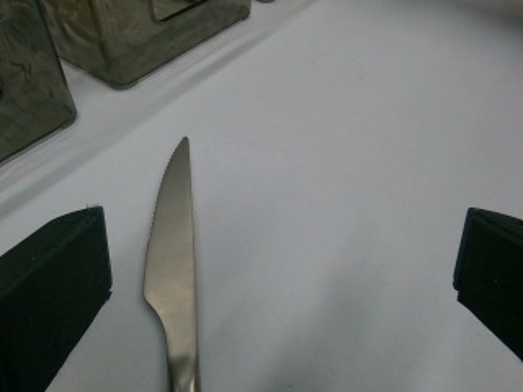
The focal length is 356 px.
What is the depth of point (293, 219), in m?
0.176
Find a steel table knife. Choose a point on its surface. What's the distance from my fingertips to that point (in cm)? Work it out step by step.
Where the fingertips would meet: pixel (280, 219), depth ≈ 11.4 cm
Steel table knife: pixel (177, 237), depth ≈ 16.1 cm
Ahead = object depth − fingertip depth = 16.1 − 11.4 = 4.7 cm
Right of the fingertips ≈ -4.3 cm
Down from the fingertips ≈ 1.1 cm
Straight-line distance = √(ahead² + right² + down²) = √(4.7² + (-4.3)² + 1.1²) = 6.5 cm
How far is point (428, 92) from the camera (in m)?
0.255
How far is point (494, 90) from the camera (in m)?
0.262
